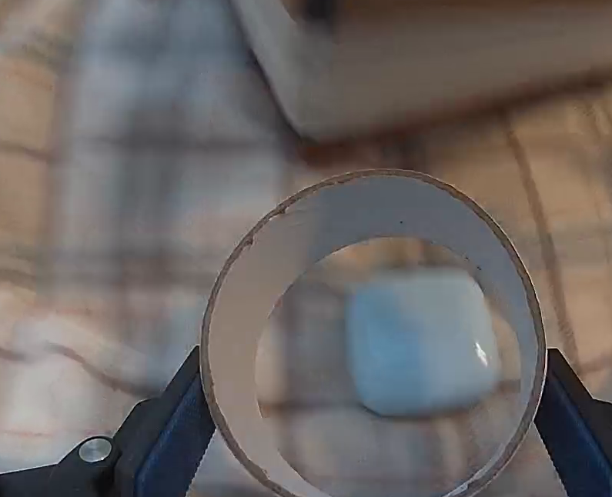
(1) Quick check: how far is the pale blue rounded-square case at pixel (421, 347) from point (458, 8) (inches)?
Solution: 4.1 inches
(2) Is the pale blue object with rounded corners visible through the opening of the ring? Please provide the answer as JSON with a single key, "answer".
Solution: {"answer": "yes"}
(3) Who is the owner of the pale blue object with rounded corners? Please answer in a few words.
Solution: Cannot be determined from the photo.
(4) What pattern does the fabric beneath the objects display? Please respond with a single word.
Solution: Plaid
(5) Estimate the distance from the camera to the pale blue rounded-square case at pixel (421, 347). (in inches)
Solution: 5.8 inches
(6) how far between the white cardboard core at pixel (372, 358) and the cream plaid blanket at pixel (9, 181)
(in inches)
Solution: 6.1 inches
